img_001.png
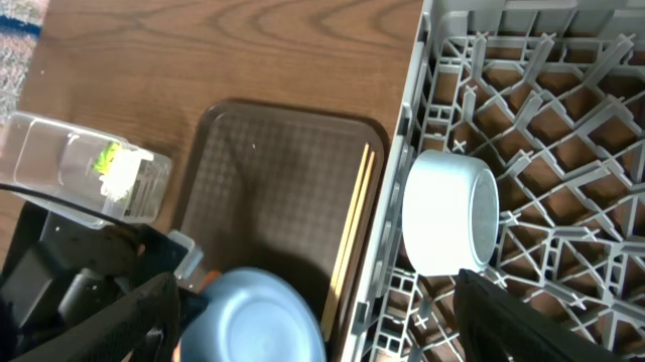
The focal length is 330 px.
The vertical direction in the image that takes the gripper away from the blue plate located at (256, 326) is up.
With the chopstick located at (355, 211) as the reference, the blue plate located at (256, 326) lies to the left in the picture.
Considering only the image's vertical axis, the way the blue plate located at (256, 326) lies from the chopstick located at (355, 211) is down.
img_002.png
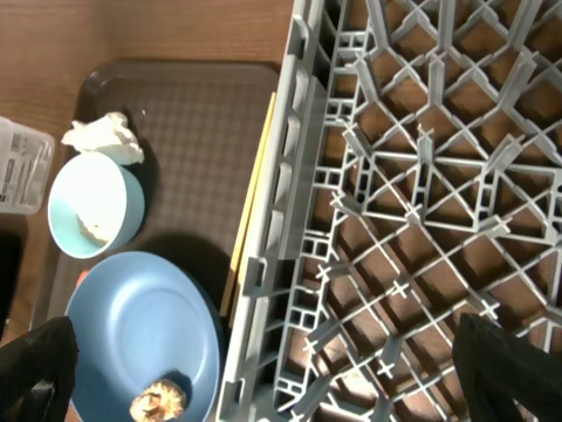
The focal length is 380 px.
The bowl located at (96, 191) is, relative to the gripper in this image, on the left.
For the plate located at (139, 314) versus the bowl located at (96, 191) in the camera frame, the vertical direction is down.
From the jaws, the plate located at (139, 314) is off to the left as seen in the photo.
